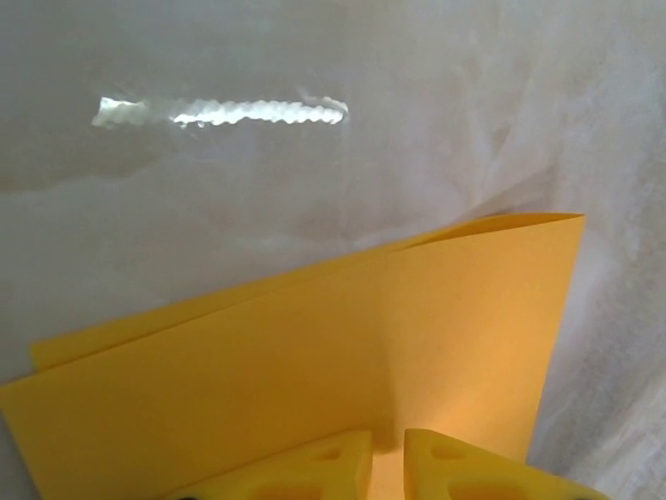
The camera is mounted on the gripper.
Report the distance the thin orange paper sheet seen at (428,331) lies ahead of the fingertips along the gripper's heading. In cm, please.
0.7

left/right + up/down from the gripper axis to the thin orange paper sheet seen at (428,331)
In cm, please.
right: 0.8, up: 2.3

